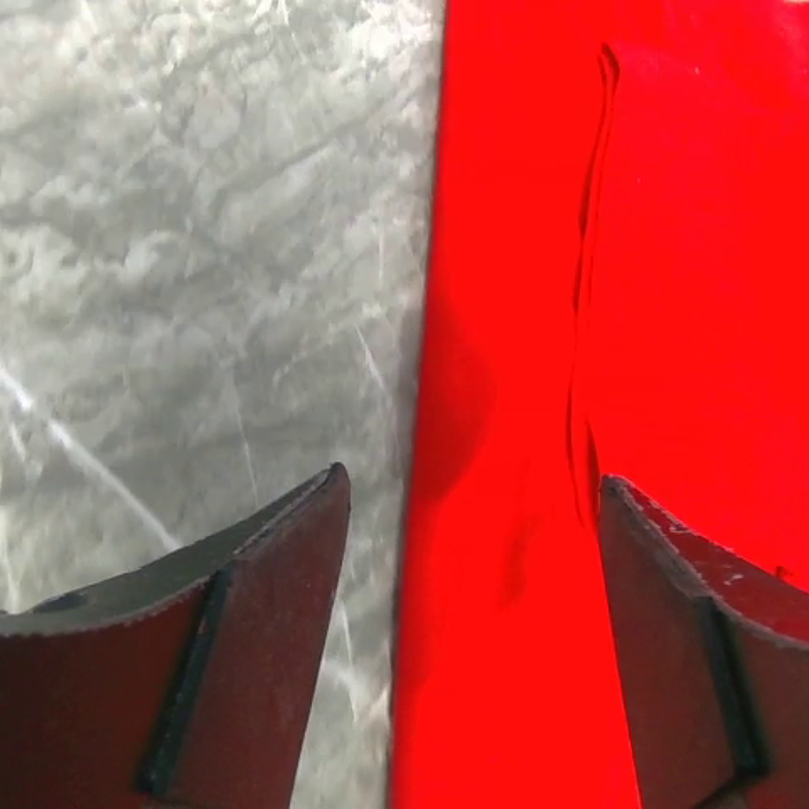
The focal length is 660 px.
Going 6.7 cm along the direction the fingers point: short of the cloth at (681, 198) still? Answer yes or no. yes
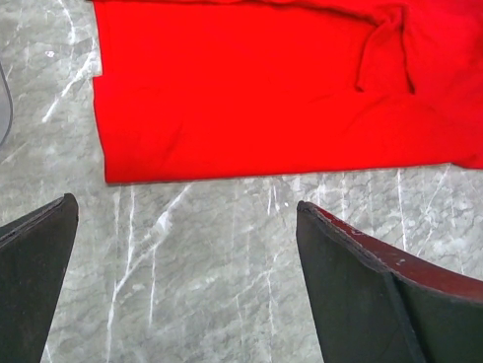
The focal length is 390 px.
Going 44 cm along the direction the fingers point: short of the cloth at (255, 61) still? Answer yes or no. no
